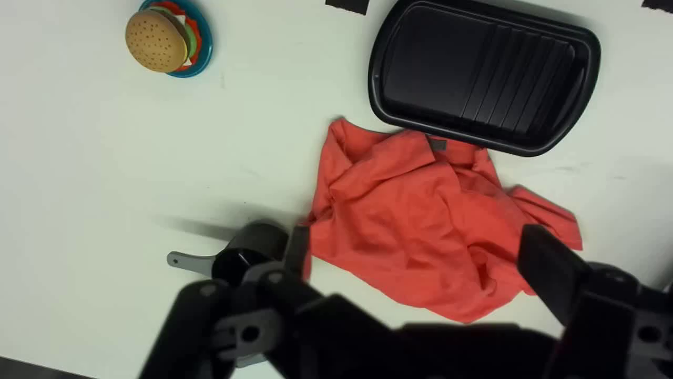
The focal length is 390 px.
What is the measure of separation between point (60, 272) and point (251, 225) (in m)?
0.396

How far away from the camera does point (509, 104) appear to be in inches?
18.61

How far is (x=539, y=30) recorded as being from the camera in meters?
0.427

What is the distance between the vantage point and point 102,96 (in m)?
0.536

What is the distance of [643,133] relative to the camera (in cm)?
49.0

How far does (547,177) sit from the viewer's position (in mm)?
529

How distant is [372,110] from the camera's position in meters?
0.487

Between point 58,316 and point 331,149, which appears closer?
point 331,149

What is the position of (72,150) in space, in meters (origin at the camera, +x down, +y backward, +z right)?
(-0.061, -0.581, -0.401)

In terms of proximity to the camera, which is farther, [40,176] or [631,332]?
[40,176]

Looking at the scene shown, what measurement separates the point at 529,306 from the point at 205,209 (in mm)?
549

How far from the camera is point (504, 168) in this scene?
1.734 ft

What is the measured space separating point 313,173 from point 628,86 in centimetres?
41.0

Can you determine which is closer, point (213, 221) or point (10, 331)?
point (213, 221)

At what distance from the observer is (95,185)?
23.85 inches

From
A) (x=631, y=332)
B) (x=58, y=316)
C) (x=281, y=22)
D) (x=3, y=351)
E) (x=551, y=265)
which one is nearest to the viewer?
(x=631, y=332)

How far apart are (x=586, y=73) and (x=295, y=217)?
42.0 cm

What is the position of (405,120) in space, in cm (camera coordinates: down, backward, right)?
(-8.8, -48.5, 8.4)

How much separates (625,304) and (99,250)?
0.756 m

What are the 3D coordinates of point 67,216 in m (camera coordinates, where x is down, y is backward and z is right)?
(0.042, -0.641, -0.451)

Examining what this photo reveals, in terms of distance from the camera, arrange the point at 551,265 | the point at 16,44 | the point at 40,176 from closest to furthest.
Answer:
the point at 551,265
the point at 16,44
the point at 40,176

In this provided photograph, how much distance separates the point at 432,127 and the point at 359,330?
429 millimetres

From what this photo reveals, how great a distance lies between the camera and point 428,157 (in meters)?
0.505
